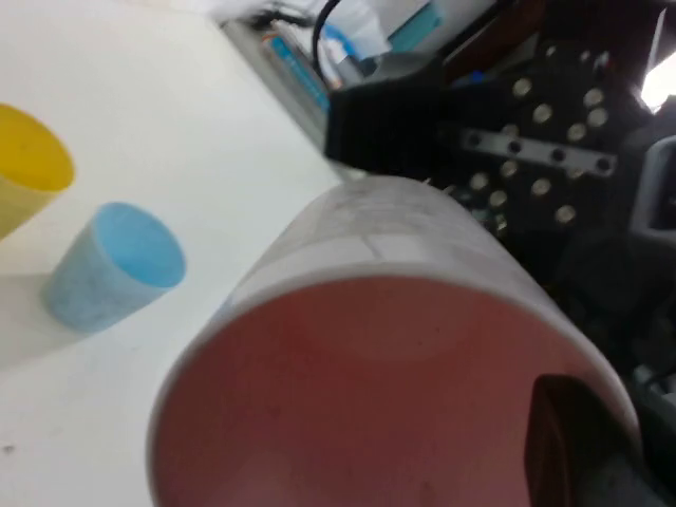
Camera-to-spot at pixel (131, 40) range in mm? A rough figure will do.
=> ~856 mm
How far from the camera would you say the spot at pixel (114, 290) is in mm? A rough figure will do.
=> ~457 mm
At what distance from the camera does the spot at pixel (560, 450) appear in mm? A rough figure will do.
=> ~89 mm
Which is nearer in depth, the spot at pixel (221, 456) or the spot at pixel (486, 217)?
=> the spot at pixel (221, 456)
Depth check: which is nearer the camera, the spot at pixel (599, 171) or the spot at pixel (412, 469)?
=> the spot at pixel (412, 469)
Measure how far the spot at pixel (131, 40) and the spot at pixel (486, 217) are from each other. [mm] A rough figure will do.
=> ~751 mm
